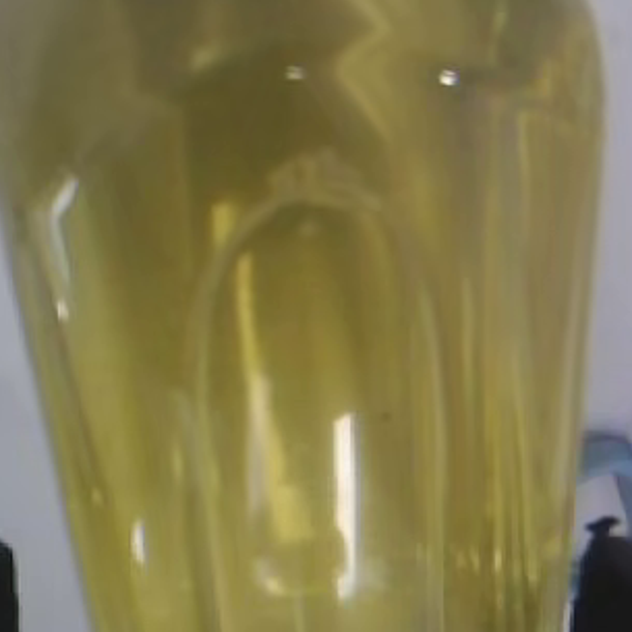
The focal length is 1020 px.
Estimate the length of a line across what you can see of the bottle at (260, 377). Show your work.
True size ≈ 8.8 cm
Edges: (38, 377), (581, 377)
Apparent size = 581 - 38 = 543 px
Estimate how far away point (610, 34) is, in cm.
14.3
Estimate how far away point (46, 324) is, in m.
0.15
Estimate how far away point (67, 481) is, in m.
0.17
